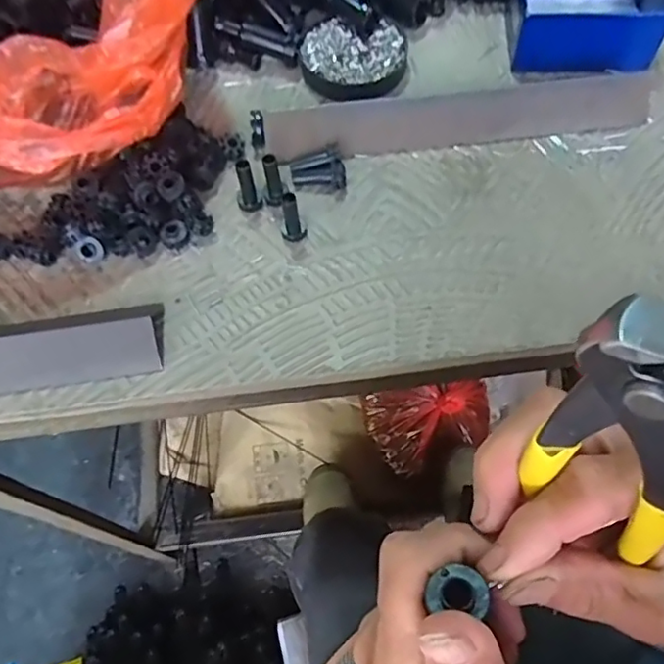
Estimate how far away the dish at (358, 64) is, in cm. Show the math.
Edge pixels: (297, 58), (407, 58)
Physical size ≈ 8.7 cm
Size in the image = 407 - 297 = 110 px
Focal length ≈ 580 px
Distance from the camera = focal length × physical size / size in the image = 580 × 8.7 / 110 = 45.9 cm
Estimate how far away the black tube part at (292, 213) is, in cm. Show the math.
Edge pixels: (292, 192), (294, 242)
Physical size ≈ 3.3 cm
Size in the image = √((294 - 292)² + (242 - 192)²) = 50 px
Distance from the camera = focal length × physical size / size in the image = 580 × 3.3 / 50 = 38.3 cm
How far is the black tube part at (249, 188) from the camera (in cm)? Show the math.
Edge pixels: (236, 161), (254, 212)
Physical size ≈ 3.7 cm
Size in the image = √((254 - 236)² + (212 - 161)²) = 54 px
Distance from the camera = focal length × physical size / size in the image = 580 × 3.7 / 54 = 39.7 cm
